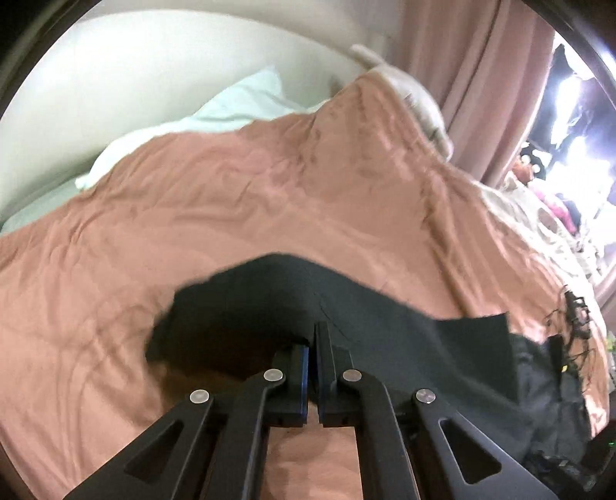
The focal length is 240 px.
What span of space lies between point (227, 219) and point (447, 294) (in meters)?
0.361

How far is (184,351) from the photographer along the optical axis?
15.0cm

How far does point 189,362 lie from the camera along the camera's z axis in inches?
6.00

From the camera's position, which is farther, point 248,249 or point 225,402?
point 248,249

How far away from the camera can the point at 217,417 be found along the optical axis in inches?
2.40

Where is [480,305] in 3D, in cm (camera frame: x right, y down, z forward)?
(30.4, 6.8, 33.2)

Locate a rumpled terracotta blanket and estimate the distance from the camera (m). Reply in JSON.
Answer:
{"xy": [231, 200], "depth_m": 0.307}

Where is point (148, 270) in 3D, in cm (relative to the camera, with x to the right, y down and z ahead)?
(-17.8, 0.4, 22.0)

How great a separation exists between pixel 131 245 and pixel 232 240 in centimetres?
13.6

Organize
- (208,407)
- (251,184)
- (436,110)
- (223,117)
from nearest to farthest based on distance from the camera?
(208,407) → (251,184) → (223,117) → (436,110)

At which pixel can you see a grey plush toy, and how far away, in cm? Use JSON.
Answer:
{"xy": [416, 96], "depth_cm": 52.0}

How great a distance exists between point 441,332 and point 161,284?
0.329m

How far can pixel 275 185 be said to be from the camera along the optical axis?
372 mm

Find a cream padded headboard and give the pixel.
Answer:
[154, 69]

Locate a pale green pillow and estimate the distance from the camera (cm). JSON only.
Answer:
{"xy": [239, 104], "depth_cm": 48.1}

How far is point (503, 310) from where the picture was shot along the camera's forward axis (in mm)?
357

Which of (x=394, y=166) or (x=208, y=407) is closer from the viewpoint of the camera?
(x=208, y=407)

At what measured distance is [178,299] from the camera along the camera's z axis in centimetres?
16.8

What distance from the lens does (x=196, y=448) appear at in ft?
0.147

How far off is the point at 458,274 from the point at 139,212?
0.527 m

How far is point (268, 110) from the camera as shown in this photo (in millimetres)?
531
